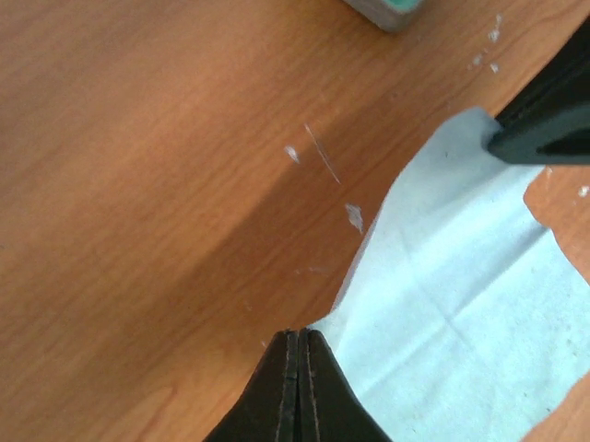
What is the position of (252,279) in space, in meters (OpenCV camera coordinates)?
(-0.016, 0.023, 0.148)

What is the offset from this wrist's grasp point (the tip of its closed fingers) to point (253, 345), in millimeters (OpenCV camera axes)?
(-17, 15, 49)

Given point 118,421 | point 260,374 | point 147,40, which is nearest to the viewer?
point 260,374

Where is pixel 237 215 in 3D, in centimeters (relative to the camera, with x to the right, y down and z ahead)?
(-2.3, -0.3, 15.1)

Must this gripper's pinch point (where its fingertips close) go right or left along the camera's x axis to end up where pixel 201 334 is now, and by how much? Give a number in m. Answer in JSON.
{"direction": "left", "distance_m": 0.037}

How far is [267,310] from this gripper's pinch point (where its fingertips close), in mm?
53

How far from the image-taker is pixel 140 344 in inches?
5.55

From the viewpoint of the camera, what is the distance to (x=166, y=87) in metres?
0.155

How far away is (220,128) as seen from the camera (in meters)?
0.155

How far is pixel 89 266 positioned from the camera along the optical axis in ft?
0.469

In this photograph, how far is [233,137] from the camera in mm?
155

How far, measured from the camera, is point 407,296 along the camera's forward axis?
151 mm

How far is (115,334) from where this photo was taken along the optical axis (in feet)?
0.461

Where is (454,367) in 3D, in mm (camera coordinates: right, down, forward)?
(68, 61, 149)

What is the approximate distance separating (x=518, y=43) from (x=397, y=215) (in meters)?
0.113

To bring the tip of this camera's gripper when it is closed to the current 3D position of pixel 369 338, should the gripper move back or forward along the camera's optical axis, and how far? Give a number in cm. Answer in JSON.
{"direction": "forward", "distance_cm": 5.2}

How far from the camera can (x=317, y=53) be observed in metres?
0.163

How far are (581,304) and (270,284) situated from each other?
0.137 m

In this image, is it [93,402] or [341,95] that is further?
[341,95]

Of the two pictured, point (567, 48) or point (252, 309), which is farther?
point (252, 309)

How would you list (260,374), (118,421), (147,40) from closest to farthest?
(260,374) < (118,421) < (147,40)

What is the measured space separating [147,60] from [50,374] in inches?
5.27

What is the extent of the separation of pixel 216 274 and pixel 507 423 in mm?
135

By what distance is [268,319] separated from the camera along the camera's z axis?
5.76 inches

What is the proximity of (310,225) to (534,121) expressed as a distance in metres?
0.085

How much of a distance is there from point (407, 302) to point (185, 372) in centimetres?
9.4

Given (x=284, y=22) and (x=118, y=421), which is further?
(x=284, y=22)
